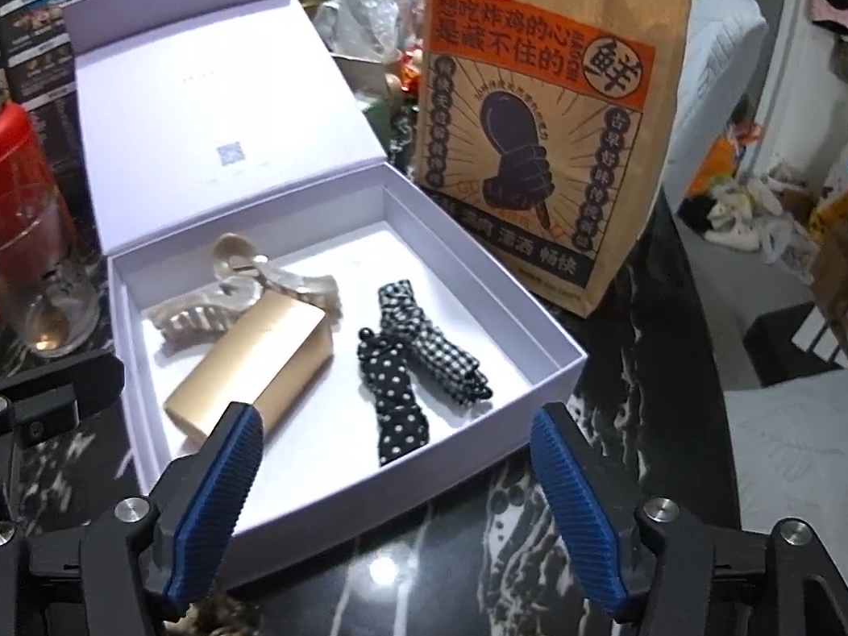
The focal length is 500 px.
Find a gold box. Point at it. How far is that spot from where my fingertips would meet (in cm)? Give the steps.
Where the fingertips would meet: at (401, 412), depth ≈ 12.9 cm
Gold box: at (275, 350), depth ≈ 26.5 cm
Ahead = object depth − fingertip depth = 26.5 − 12.9 = 13.6 cm
Right of the fingertips ≈ -6.8 cm
Down from the fingertips ≈ 0.4 cm
Distance = √(ahead² + right² + down²) = √(13.6² + (-6.8)² + 0.4²) = 15.2 cm
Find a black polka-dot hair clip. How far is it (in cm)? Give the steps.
Pixel: (405, 321)
Edges: (379, 288), (478, 401)
Size in pixels = √((478 − 379)² + (401 − 288)²) = 150 px
Real size ≈ 9.2 cm
Distance = focal length × real size ÷ size in pixels = 500 × 9.2 ÷ 150 = 30.7 cm
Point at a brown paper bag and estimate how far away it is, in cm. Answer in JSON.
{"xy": [552, 47], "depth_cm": 23.9}
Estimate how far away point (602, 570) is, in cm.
7.0
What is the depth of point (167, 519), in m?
0.072
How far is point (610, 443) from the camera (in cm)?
25.8
